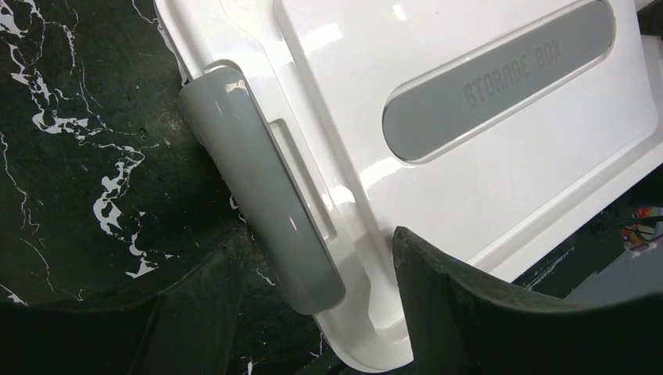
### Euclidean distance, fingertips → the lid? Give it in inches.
Roughly 3.4 in.

